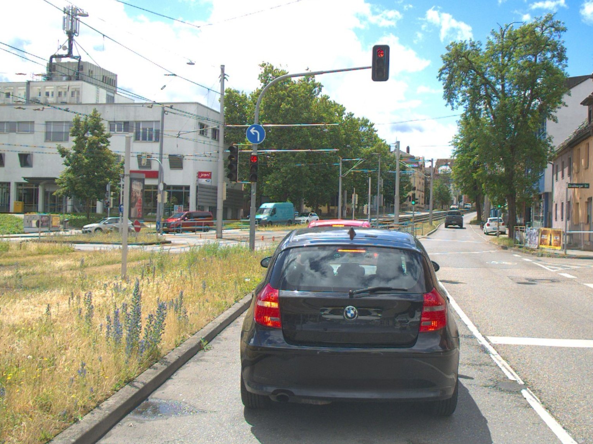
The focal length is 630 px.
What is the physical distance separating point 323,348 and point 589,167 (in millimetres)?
32526

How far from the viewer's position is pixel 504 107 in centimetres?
3722

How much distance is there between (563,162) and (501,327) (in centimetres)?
3574

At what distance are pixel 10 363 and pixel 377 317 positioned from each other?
311cm

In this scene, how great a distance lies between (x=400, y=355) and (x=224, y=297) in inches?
246

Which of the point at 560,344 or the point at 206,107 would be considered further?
the point at 206,107

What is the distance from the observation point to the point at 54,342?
6447 millimetres

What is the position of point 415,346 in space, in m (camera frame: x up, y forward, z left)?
(-0.84, 4.41, -0.84)

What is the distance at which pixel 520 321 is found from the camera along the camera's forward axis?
376 inches

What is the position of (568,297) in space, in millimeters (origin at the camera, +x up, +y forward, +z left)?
(-1466, 12573, -5545)

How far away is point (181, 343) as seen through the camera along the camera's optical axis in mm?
6942

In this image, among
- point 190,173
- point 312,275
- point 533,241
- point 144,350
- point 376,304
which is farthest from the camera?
point 190,173

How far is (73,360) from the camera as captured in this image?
231 inches

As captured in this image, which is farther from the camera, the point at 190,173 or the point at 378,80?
the point at 190,173

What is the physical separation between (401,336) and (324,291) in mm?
622

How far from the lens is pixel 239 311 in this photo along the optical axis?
951cm

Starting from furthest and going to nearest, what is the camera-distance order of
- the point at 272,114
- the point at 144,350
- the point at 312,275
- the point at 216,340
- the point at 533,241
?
1. the point at 272,114
2. the point at 533,241
3. the point at 216,340
4. the point at 144,350
5. the point at 312,275

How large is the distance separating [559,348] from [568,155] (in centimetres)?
3498

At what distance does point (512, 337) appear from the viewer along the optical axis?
8.14m

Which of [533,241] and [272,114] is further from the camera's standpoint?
[272,114]

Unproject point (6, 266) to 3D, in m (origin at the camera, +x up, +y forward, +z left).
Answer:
(-1.20, 18.42, 8.31)

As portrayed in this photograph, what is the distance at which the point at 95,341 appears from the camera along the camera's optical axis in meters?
6.60

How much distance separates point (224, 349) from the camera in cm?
738
